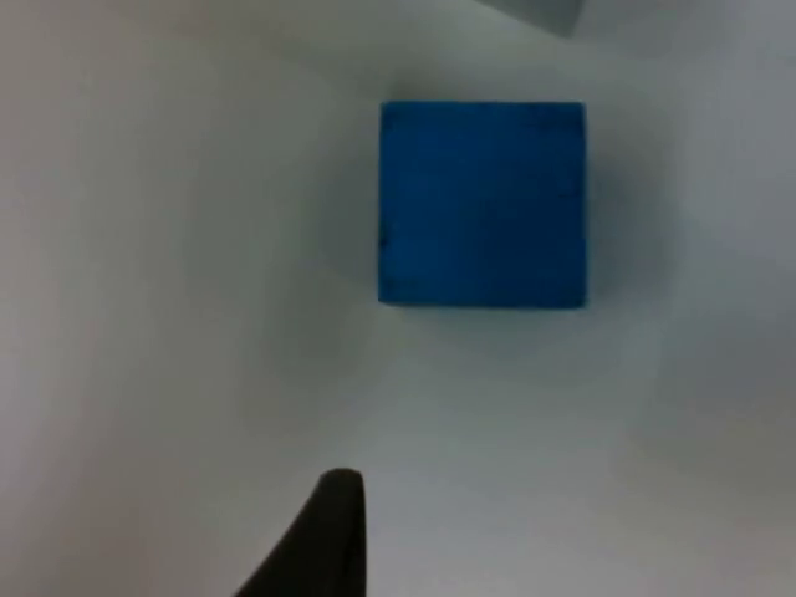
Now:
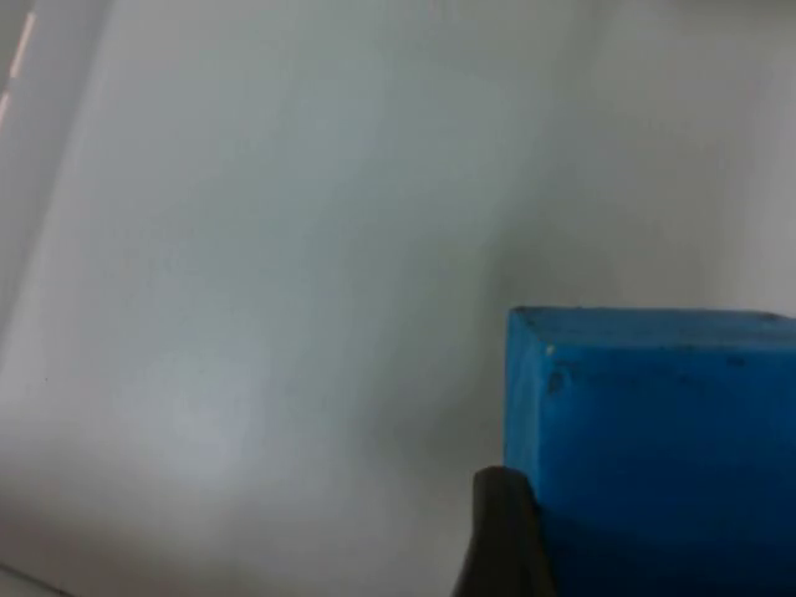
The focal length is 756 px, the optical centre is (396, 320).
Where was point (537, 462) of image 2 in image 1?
moved
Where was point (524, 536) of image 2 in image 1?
on the gripper
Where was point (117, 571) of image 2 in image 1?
out of view
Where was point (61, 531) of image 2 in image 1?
out of view
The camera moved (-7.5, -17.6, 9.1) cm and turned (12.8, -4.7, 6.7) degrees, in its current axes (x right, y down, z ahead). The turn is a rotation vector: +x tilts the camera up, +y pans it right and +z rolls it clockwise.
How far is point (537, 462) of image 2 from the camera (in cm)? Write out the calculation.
Same point in image 1: it moved, so can't triangulate
Estimated depth ≈ 10.4 cm
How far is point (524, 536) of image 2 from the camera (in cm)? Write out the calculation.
Same point in image 1: it moves with the camera, so can't triangulate
Estimated depth ≈ 9.4 cm
